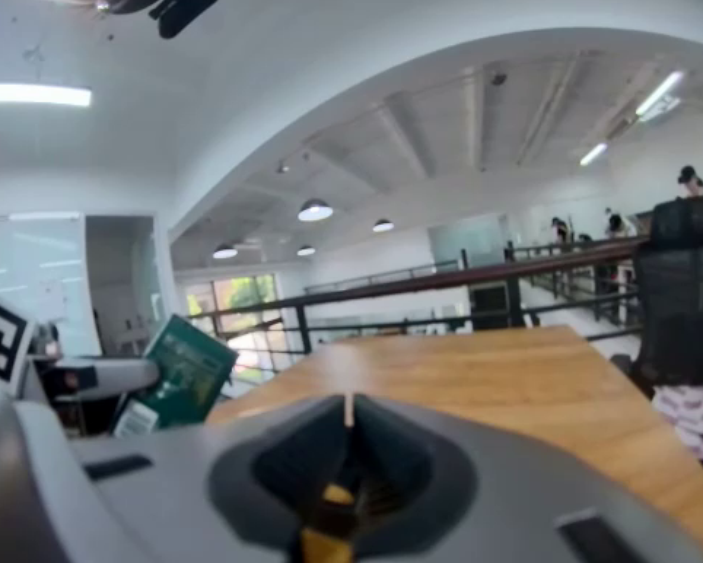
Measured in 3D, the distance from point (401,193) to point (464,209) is 1.9 metres.
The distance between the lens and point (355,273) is 7.2 metres.
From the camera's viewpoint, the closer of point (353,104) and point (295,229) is point (353,104).
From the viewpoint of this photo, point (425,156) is 4.8 metres away.
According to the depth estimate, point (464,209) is 5.6 metres from the camera.
